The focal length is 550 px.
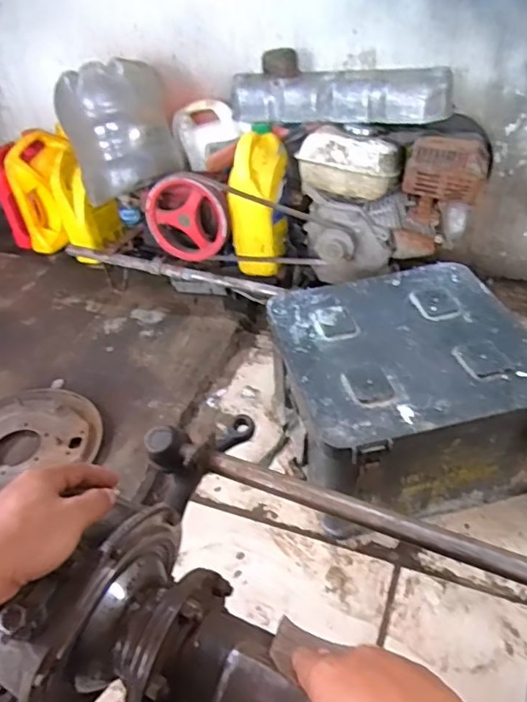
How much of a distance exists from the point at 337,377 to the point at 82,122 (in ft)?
2.43

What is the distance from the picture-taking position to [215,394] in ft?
3.57

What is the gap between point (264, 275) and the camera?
1.21 m

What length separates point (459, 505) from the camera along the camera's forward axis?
2.819 feet

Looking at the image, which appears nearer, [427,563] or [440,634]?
[440,634]

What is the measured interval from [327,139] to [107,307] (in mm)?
631

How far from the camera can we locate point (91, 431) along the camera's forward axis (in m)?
1.00

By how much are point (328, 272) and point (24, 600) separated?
860 mm

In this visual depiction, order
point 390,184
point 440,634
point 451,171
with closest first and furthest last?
1. point 440,634
2. point 451,171
3. point 390,184

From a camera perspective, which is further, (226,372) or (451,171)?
(226,372)

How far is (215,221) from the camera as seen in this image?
1.13 metres

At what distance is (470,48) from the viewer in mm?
1016

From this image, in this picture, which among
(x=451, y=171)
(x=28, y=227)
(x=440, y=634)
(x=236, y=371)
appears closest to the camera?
(x=440, y=634)

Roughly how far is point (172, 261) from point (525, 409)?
776mm

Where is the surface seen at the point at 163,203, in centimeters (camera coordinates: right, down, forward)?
(-20.8, -30.6, 114.1)

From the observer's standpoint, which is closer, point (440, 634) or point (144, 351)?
point (440, 634)

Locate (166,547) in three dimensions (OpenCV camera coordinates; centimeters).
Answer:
(-9.2, 18.6, 52.3)

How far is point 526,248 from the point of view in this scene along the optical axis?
1.23m

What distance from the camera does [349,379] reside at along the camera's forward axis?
0.80 meters

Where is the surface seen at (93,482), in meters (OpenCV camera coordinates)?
(-0.142, 0.109, 0.459)

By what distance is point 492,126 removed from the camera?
1084 millimetres

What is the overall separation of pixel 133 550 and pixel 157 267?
0.84 m

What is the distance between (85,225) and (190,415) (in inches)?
24.34
